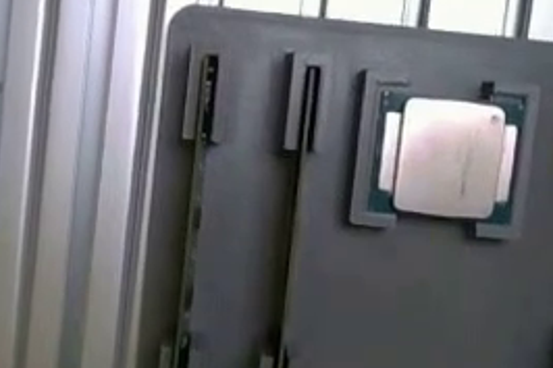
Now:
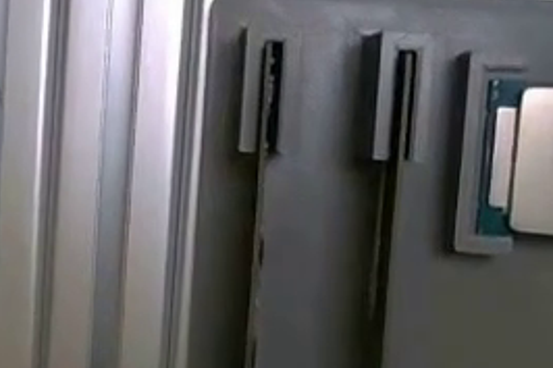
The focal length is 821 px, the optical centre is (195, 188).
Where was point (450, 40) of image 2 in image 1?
[353, 59]
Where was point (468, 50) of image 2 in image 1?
[365, 68]
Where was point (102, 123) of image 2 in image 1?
[81, 114]
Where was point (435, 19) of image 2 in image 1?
[340, 42]
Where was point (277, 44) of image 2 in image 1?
[213, 58]
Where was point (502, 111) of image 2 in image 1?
[389, 116]
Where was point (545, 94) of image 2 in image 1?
[423, 104]
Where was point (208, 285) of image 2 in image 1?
[159, 245]
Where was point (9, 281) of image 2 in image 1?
[2, 236]
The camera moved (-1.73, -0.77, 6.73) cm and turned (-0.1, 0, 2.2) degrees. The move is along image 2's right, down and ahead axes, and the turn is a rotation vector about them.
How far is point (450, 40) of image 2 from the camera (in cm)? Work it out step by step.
Same point in image 1: (353, 59)
Lens distortion: small
Without the rotation = (353, 59) rotated by (0.1, 0, -2.2) degrees = (348, 52)
Disparity in x = 348 − 450 = -102 px
Pixels from centre = 348 − 195 = 153 px
Depth = (focal length × move right − pixels from centre × move ahead) / disparity = (821 × (-1.73) − 153 × 6.73) / (-102) = (-1420.33 − 1029.69) / (-102) = -2450.02 / (-102) = 24.0 cm
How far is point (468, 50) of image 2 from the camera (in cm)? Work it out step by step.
Same point in image 1: (365, 68)
Lens distortion: small
Without the rotation = (365, 68) rotated by (0.1, 0, -2.2) degrees = (360, 60)
Disparity in x = 360 − 468 = -108 px
Pixels from centre = 360 − 195 = 165 px
Depth = (focal length × move right − pixels from centre × move ahead) / disparity = (821 × (-1.73) − 165 × 6.73) / (-108) = (-1420.33 − 1110.45) / (-108) = -2530.78 / (-108) = 23.4 cm
